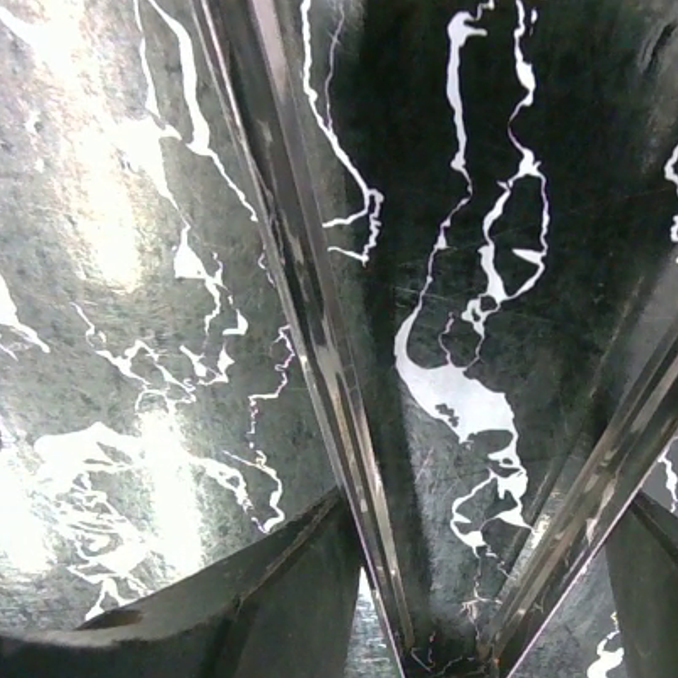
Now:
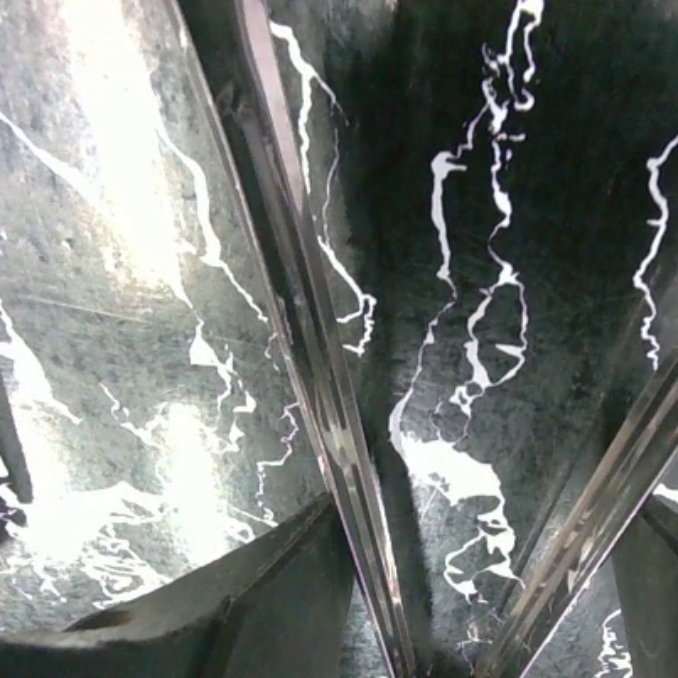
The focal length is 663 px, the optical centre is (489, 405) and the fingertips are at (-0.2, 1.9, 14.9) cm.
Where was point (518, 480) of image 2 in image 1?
[533, 411]
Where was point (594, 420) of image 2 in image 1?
[617, 339]
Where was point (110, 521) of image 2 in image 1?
[85, 470]
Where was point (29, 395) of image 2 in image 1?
out of view
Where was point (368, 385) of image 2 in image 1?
[372, 300]
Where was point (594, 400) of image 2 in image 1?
[618, 315]
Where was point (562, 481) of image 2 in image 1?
[580, 413]
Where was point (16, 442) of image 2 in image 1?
out of view
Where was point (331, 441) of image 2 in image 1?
[327, 370]
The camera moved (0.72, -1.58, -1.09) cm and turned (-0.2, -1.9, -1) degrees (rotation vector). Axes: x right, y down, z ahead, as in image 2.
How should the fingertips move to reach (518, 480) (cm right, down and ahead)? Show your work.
Match in image 1: (533, 411)
Lens distortion: small
Corrected for the turn = (533, 411) rotated by (0.2, 1.9, 1) degrees = (555, 410)
Parallax in y = 410 - 480 = -70 px
Pixels from centre = 410 - 405 = 5 px
Depth = (focal length × move down - pixels from centre × move ahead) / parallax = (663 × (-1.58) - 5 × (-1.09)) / (-70) = (-1047.54 - (-5.45)) / (-70) = -1042.09 / (-70) = 14.9 cm
Right of the camera = (x - centre x) × depth / focal length = (518 - 489) × 14.9 / 663 = 0.7 cm
Down from the camera = (y - centre y) × depth / focal length = (480 - 405) × 14.9 / 663 = 1.7 cm
Offset = (right, down, depth) - fingertips = (0.7, 1.7, 14.9) - (-0.2, 1.9, 14.9) = (0.9, -0.2, 0.0) cm
Is that point where the fingertips would close? yes
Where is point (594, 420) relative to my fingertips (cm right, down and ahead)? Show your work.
Match in image 1: (617, 339)
Lens distortion: small
Corrected for the turn = (617, 339) rotated by (0.2, 1.9, 1) degrees = (641, 339)
Parallax in y = 339 - 420 = -81 px
Pixels from centre = 339 - 405 = -66 px
Depth = (focal length × move down - pixels from centre × move ahead) / parallax = (663 × (-1.58) - (-66) × (-1.09)) / (-81) = (-1047.54 - 71.94) / (-81) = -1119.48 / (-81) = 13.8 cm
Right of the camera = (x - centre x) × depth / focal length = (594 - 489) × 13.8 / 663 = 2.2 cm
Down from the camera = (y - centre y) × depth / focal length = (420 - 405) × 13.8 / 663 = 0.3 cm
Offset = (right, down, depth) - fingertips = (2.2, 0.3, 13.8) - (-0.2, 1.9, 14.9) = (2.4, -1.6, -1.1) cm
Is that point where the fingertips would close? no
